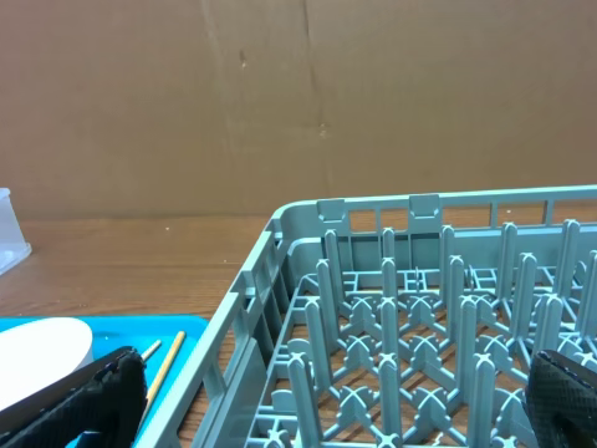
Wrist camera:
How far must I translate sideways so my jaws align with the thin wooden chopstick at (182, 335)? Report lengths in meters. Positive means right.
-0.15

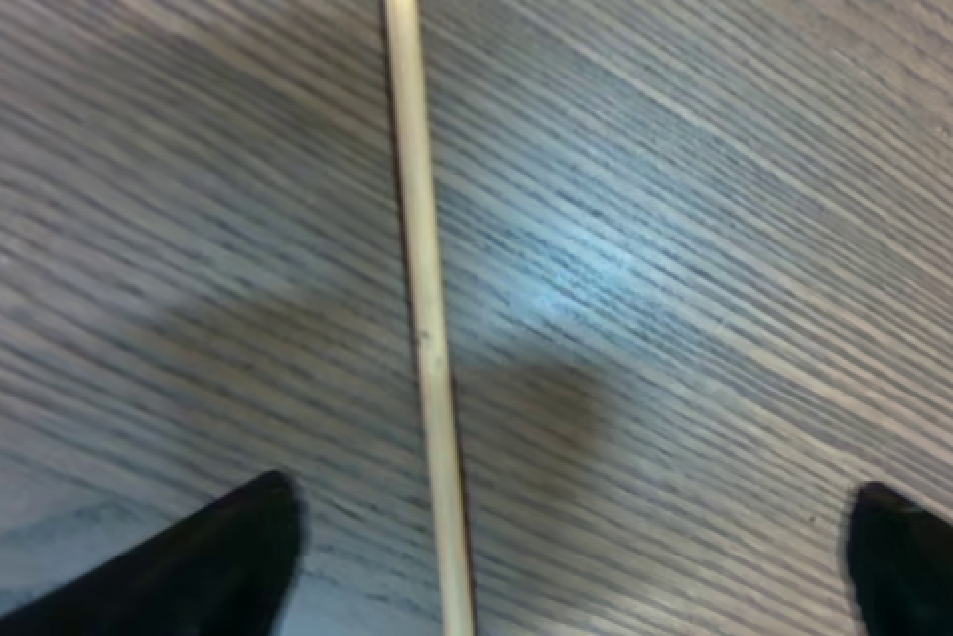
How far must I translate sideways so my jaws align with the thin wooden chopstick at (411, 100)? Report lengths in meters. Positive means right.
-0.04

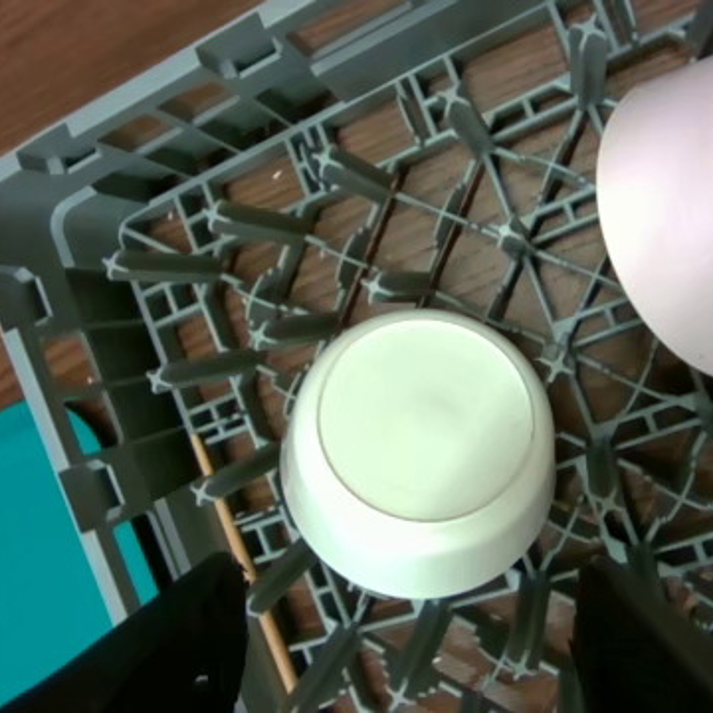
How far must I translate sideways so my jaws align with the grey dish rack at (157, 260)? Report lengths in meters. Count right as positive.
-0.12

